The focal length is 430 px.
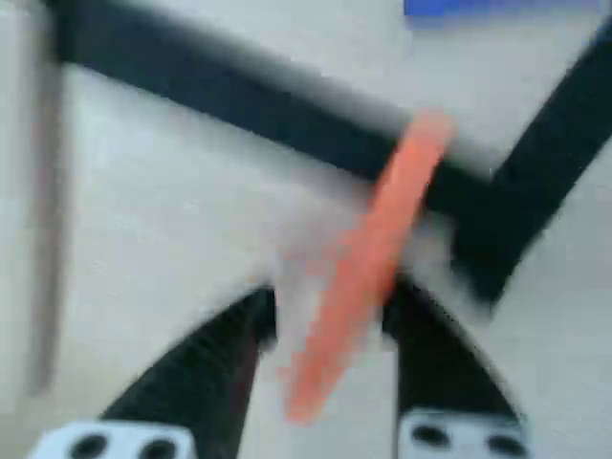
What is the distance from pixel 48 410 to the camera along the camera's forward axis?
16.4 cm

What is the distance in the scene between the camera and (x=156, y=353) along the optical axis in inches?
5.71

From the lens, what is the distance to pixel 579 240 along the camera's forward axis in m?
0.113

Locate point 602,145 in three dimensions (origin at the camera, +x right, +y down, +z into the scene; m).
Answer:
(0.070, -0.018, 0.100)

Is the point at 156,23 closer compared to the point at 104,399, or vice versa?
the point at 156,23

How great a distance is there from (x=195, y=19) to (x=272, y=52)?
1.7cm

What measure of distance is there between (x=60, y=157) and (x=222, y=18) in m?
0.054

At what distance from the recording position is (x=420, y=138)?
0.331ft

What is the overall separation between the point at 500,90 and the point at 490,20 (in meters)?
0.015

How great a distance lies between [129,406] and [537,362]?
12.0 cm

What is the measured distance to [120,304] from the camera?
13.4cm

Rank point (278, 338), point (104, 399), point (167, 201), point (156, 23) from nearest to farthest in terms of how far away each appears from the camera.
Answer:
point (156, 23), point (167, 201), point (278, 338), point (104, 399)

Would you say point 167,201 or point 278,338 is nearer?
point 167,201

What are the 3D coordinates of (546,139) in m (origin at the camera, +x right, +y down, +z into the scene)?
(0.056, -0.019, 0.100)

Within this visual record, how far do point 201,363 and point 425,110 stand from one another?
0.245ft

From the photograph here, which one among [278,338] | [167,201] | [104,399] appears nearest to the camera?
[167,201]

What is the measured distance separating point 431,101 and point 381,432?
0.398 feet

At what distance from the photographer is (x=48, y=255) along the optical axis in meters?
0.125

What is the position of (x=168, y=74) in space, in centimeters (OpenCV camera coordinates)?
(-2.9, -3.3, 9.7)

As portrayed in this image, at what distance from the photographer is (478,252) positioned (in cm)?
11.6

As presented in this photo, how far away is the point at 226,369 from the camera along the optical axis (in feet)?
0.305

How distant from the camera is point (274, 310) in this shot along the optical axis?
127 mm
